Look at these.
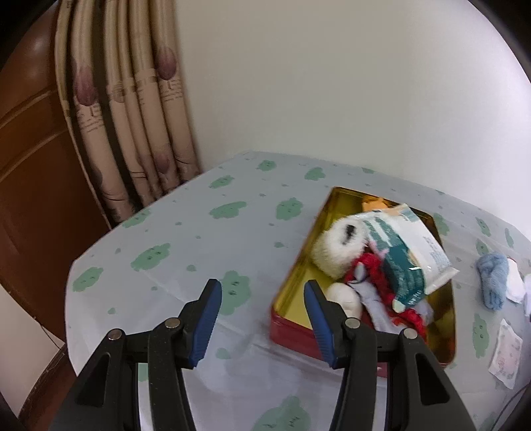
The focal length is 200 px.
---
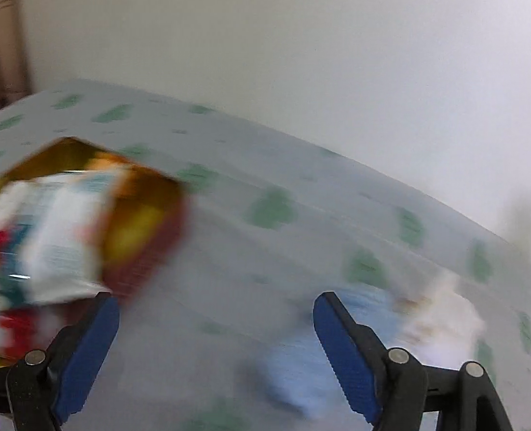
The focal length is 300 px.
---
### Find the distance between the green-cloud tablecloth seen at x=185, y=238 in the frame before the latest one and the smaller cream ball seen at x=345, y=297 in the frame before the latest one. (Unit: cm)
23.4 cm

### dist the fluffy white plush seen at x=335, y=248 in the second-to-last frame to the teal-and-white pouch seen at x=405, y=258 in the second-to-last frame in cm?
7.7 cm

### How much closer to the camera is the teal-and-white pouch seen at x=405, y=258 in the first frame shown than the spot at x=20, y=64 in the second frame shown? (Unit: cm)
36.6 cm

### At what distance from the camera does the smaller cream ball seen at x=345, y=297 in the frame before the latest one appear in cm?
16.8 cm

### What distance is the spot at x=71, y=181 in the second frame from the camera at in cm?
21.0 cm

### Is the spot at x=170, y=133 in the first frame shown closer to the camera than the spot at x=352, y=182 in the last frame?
no

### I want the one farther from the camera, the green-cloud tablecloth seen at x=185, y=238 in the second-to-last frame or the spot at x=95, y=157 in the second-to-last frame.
the spot at x=95, y=157 in the second-to-last frame

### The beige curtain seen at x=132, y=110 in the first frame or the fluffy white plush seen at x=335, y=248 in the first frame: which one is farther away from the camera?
the beige curtain

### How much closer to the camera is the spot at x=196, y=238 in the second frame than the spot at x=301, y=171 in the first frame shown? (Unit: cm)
19.2 cm

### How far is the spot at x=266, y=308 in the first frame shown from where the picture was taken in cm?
20.0 cm

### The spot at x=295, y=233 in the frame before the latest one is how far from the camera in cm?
29.9 cm

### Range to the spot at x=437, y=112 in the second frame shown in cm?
32.2 cm

